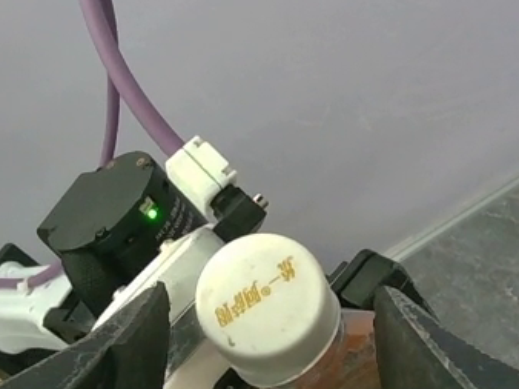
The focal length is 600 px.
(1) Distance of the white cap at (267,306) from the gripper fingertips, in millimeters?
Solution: Approximately 20 mm
